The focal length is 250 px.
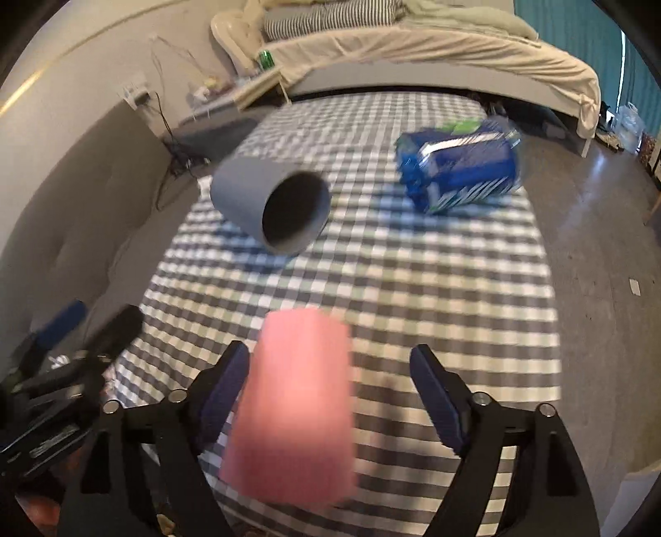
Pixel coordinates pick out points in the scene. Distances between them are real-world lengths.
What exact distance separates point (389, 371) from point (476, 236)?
0.420 ft

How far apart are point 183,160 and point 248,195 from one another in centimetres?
95.1

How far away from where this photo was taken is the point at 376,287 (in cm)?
18.1

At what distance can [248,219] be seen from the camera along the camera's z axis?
0.596ft

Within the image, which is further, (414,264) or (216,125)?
(216,125)

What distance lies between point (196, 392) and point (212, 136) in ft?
3.04

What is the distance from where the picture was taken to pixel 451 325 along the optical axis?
15.3cm

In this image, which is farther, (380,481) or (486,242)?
(486,242)

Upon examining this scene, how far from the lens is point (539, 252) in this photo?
0.516ft

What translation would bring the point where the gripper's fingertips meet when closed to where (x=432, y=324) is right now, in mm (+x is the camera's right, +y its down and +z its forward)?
(66, -6, 28)

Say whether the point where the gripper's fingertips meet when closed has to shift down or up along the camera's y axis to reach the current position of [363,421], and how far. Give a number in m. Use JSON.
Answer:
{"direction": "down", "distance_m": 0.050}

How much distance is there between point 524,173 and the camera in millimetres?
158

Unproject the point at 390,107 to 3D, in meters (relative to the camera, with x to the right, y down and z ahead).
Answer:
(0.096, -0.271, 0.333)

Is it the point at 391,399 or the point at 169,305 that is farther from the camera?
the point at 169,305

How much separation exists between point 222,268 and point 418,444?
8.53 inches

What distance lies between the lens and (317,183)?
7.82 inches

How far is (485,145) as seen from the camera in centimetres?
14.9

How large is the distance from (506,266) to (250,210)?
0.20 metres

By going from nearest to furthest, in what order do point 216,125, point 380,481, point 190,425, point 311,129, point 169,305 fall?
point 190,425
point 380,481
point 169,305
point 311,129
point 216,125

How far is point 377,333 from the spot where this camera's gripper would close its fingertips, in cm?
4.5

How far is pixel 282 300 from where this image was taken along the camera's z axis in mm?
194

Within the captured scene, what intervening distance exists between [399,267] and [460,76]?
4.350ft

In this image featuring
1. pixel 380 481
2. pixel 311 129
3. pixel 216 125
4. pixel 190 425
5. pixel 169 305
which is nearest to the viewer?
pixel 190 425

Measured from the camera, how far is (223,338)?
188mm

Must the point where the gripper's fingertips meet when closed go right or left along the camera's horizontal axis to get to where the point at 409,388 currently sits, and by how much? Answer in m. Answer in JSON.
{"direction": "right", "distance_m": 0.047}

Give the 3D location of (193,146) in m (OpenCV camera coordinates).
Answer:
(-0.527, -0.502, 0.782)

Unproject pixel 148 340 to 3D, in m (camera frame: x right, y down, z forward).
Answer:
(-0.183, 0.064, 0.204)
